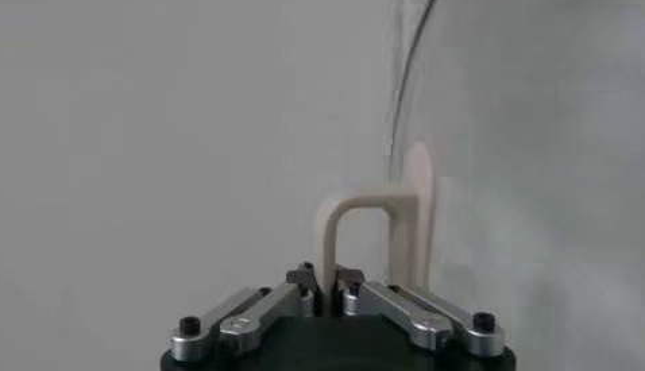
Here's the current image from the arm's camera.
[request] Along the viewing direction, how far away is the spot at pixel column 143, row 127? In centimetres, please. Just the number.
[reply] 52.6
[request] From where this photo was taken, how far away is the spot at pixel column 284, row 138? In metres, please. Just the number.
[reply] 0.541
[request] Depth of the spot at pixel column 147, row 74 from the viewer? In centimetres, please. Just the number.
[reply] 51.1
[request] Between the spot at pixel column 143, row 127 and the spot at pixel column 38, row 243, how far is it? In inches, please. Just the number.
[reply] 8.3
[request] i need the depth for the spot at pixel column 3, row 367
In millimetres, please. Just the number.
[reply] 592
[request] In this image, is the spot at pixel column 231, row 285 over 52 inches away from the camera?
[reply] no
